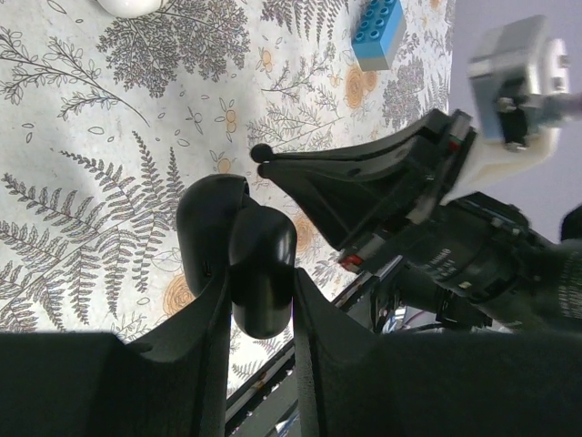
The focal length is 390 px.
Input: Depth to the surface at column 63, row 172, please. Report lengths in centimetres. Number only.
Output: 19.4
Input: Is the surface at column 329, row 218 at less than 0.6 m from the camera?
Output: Yes.
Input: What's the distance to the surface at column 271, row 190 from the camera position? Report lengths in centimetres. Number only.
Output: 33.9
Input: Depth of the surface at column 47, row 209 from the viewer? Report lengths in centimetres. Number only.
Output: 19.1
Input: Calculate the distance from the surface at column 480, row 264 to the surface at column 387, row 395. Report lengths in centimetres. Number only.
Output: 19.9
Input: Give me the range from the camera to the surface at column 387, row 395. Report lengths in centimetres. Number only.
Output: 4.2
